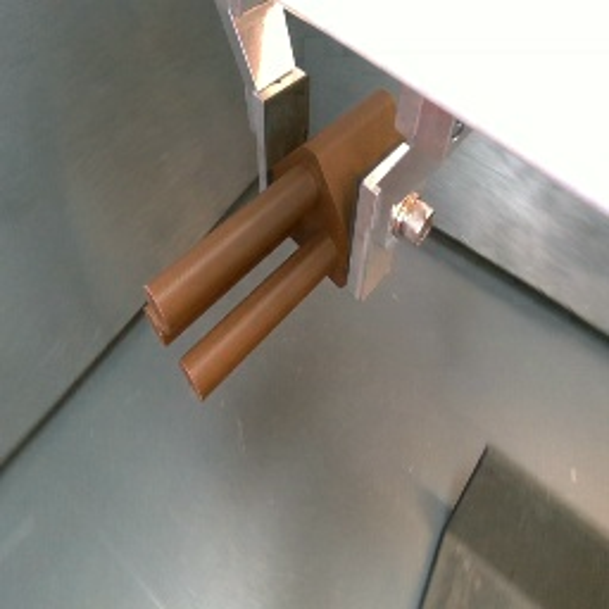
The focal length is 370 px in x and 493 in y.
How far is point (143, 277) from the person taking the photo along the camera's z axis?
0.801 ft

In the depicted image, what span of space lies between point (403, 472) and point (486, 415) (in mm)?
62

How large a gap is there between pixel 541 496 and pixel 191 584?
6.70 inches

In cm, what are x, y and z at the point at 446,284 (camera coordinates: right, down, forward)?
(10.9, -1.2, 27.2)

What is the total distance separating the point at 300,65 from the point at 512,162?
17.7 cm

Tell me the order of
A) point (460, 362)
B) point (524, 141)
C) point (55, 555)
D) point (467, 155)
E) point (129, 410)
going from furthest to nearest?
1. point (467, 155)
2. point (460, 362)
3. point (129, 410)
4. point (55, 555)
5. point (524, 141)

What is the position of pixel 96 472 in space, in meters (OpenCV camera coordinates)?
(-0.111, 0.069, 0.204)

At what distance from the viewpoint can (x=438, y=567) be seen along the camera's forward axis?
0.184 m

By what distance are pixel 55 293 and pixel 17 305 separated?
0.018 m

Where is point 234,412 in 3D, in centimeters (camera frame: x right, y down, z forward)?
(-3.8, 4.7, 22.3)

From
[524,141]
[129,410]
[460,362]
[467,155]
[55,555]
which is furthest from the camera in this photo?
[467,155]

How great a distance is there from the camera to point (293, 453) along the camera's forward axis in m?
0.213

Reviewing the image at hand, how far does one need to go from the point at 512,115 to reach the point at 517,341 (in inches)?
8.79

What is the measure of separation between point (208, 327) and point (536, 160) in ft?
0.697

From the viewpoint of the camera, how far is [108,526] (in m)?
0.193

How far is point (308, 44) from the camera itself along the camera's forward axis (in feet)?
1.023

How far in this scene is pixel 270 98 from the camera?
0.132 m

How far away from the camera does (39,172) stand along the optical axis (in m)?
0.207

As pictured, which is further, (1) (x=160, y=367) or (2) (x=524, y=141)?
(1) (x=160, y=367)

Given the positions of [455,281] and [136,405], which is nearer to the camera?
[136,405]

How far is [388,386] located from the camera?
0.234 metres

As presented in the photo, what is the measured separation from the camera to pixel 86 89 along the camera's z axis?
22.2cm

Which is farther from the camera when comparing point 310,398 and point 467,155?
point 467,155
